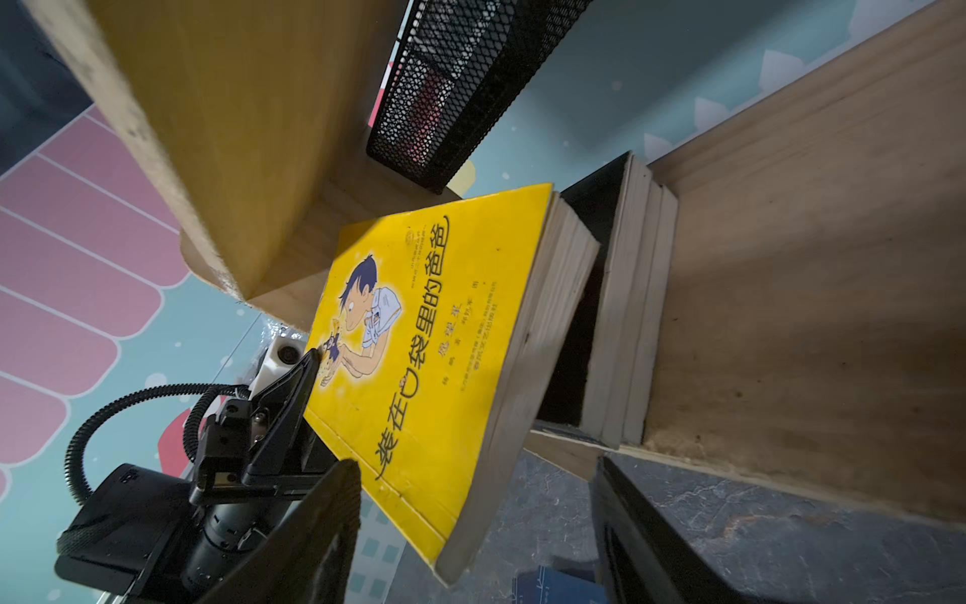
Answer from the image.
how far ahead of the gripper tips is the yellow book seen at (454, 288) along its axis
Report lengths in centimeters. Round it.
Something like 8 cm.

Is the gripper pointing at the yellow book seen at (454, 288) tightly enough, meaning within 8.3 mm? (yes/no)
no

